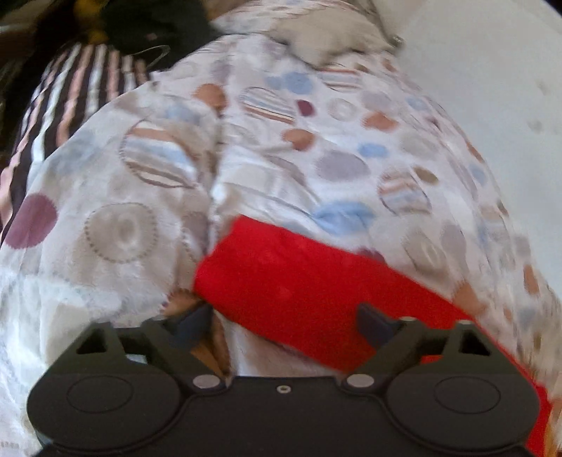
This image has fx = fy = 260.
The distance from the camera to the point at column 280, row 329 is 14.4 centimeters.
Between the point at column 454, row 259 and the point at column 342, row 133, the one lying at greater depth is the point at column 342, row 133.
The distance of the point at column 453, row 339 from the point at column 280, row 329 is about 9.5 centimeters.
